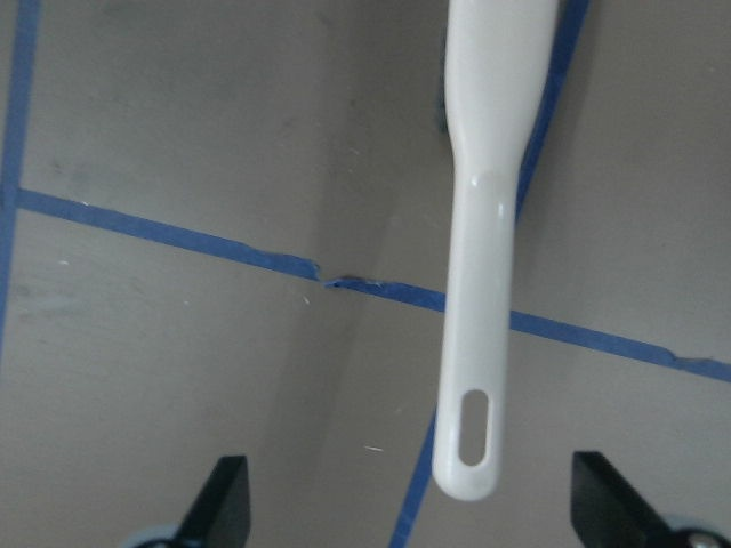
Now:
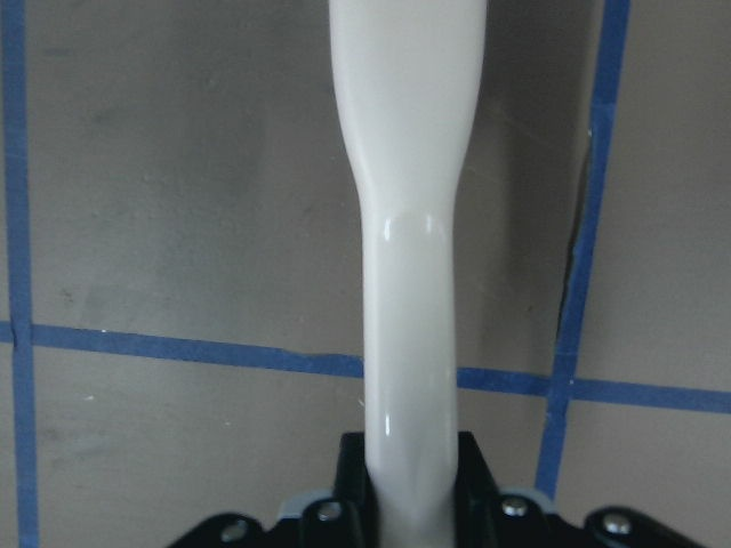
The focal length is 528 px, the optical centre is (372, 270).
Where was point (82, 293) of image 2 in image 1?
[71, 167]
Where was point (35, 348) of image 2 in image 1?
[19, 211]
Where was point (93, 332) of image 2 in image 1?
[75, 204]
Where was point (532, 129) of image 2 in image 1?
hidden
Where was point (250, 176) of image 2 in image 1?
[239, 86]
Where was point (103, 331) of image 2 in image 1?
[85, 204]
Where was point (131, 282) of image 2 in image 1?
[118, 163]
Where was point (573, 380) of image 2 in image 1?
hidden
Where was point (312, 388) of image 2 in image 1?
[265, 282]
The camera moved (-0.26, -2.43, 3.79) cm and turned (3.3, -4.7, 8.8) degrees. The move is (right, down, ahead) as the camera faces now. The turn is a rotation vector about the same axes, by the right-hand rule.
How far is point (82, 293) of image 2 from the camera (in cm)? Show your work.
In image 1: (71, 167)
Lens distortion: small
With the camera's turn undone = (71, 167) rotated by (-3.3, 4.7, -8.8) degrees = (118, 243)
Shift in y = 243 - 293 = -50 px
Pixels from centre = 243 - 270 = -27 px
Depth = (focal length * move down - pixels from centre * move ahead) / shift = (528 * (-2.43) - (-27) * 3.79) / (-50) = (-1283.04 - (-102.33)) / (-50) = -1180.71 / (-50) = 23.6 cm
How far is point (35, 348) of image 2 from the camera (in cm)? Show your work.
In image 1: (19, 211)
Lens distortion: small
With the camera's turn undone = (19, 211) rotated by (-3.3, 4.7, -8.8) degrees = (77, 292)
Shift in y = 292 - 348 = -56 px
Pixels from centre = 292 - 270 = 22 px
Depth = (focal length * move down - pixels from centre * move ahead) / shift = (528 * (-2.43) - 22 * 3.79) / (-56) = (-1283.04 - 83.38) / (-56) = -1366.42 / (-56) = 24.4 cm
